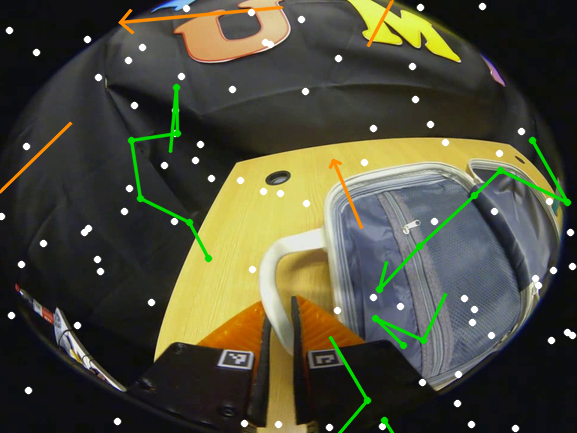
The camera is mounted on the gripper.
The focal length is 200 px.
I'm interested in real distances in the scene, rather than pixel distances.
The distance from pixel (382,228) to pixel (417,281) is 0.081 m.
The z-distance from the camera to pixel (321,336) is 0.085 m.
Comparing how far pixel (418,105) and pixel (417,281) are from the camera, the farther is pixel (418,105).
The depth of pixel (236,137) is 0.469 m.
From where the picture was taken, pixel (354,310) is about 0.141 m away.
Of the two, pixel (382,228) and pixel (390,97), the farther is pixel (390,97).
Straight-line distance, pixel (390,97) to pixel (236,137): 0.438 m.
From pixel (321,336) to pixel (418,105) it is 0.609 m.
